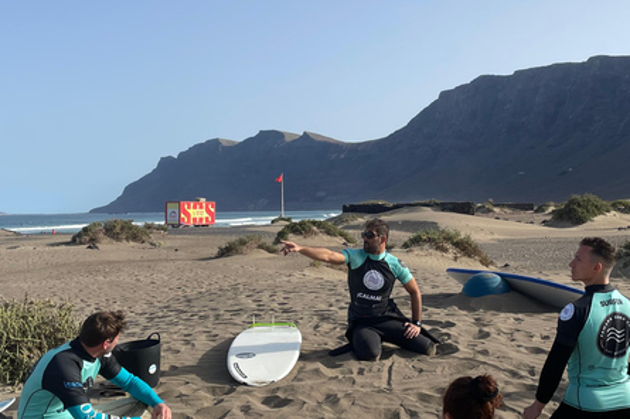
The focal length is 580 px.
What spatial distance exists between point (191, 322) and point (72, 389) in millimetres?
4949

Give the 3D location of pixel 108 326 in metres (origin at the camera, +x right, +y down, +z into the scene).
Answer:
(-1.32, 0.76, 3.90)

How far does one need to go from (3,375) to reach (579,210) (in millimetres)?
28692

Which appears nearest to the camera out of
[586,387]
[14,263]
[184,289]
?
[586,387]

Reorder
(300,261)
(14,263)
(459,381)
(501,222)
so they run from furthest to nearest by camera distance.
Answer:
(501,222) → (14,263) → (300,261) → (459,381)

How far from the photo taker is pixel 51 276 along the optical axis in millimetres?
17469

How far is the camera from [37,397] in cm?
405

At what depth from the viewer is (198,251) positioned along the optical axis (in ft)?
81.3

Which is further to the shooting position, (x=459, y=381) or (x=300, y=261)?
(x=300, y=261)

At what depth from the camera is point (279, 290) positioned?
1140 cm

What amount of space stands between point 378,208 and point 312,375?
41831 mm

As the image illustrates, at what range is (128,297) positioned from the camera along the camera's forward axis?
1267cm

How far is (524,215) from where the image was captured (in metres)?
39.8

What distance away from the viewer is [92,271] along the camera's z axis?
18320 millimetres

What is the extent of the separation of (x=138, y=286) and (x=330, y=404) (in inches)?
415

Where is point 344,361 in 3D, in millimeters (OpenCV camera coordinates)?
(318, 1585, 5954)

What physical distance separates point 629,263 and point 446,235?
6466mm

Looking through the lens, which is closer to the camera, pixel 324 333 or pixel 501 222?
pixel 324 333

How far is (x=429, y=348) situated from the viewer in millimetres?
5935

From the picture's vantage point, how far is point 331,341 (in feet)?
22.4

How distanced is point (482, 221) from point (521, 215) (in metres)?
10.5

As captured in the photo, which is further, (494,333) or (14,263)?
(14,263)

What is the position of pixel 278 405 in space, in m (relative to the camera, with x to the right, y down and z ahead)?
(-0.30, 1.67, 4.91)
